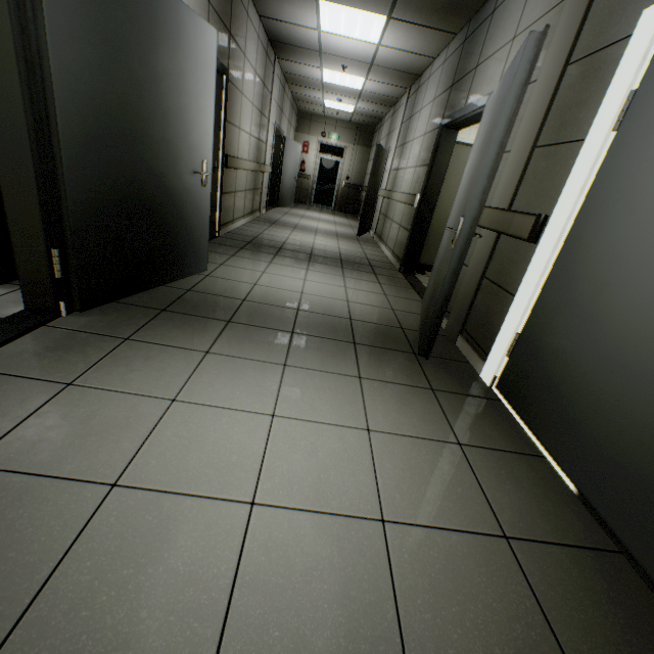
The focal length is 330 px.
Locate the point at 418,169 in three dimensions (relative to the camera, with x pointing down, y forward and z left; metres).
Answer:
(-2.61, 5.40, -1.51)

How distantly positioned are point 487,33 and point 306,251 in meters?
3.41

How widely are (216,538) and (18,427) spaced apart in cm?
96

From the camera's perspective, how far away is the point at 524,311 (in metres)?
2.15

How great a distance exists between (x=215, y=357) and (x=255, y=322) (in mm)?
626

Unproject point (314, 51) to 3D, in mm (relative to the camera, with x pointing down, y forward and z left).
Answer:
(-5277, 6266, 245)

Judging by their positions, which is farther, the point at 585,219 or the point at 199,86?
the point at 199,86

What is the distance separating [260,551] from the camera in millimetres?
1072

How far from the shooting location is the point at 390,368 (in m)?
2.36

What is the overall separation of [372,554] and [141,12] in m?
3.14

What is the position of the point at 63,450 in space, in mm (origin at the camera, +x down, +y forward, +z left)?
(478, 1271, 1022)

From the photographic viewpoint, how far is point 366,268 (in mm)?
5160

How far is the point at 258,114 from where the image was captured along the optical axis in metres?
6.41

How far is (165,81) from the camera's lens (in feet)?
7.57

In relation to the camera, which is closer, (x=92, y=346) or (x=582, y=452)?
(x=582, y=452)

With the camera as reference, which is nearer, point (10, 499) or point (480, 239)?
point (10, 499)

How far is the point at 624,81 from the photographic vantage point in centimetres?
168

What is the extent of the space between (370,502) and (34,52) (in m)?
2.63

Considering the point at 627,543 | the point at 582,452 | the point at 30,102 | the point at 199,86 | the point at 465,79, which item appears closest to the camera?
the point at 627,543

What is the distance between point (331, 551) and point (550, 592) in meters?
0.77

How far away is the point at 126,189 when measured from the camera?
225cm

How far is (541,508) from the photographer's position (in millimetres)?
1457

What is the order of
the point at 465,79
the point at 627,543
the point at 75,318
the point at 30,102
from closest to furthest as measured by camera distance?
1. the point at 627,543
2. the point at 30,102
3. the point at 75,318
4. the point at 465,79
